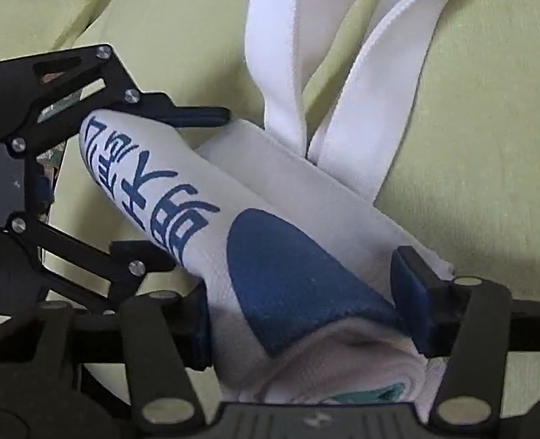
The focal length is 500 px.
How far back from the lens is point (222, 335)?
Approx. 0.11 meters
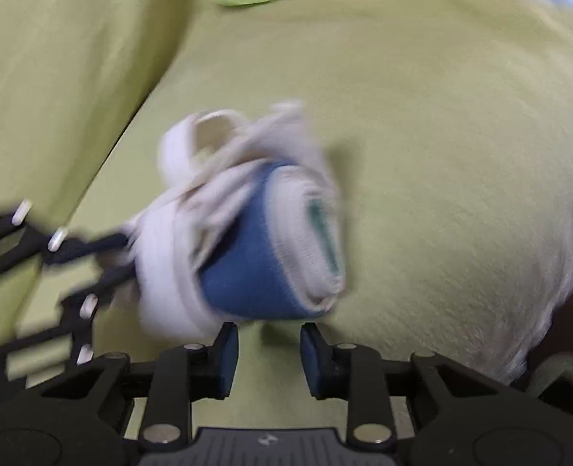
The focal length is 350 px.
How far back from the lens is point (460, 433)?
Approx. 0.05 meters
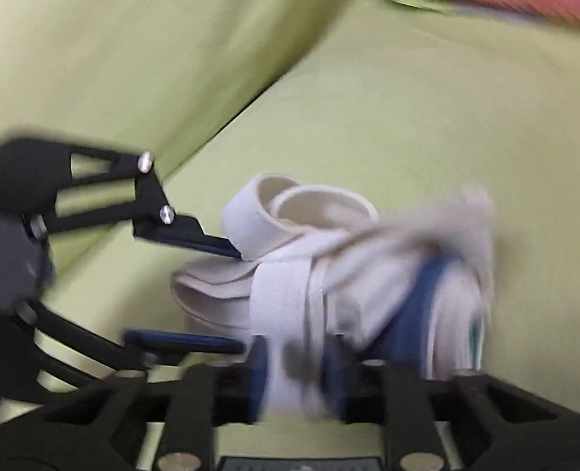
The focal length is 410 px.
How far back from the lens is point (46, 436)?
Approx. 0.06 meters
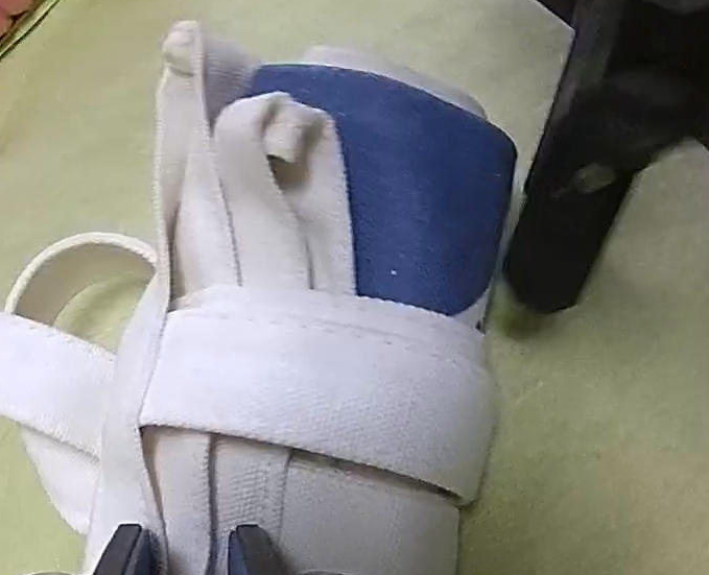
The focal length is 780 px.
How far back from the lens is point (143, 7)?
Approx. 0.32 meters
